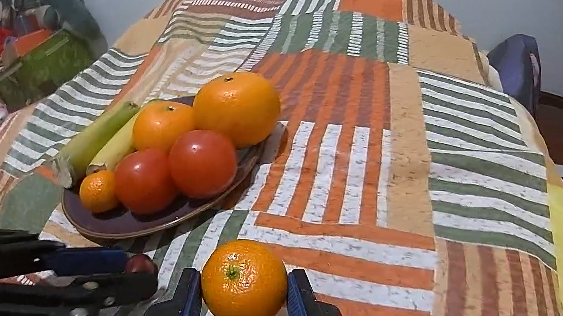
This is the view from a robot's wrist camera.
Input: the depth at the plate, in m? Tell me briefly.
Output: The plate sits about 0.224 meters away.
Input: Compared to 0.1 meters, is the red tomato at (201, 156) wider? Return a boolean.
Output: False
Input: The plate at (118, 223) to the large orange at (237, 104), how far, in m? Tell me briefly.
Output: Looks like 0.126 meters.
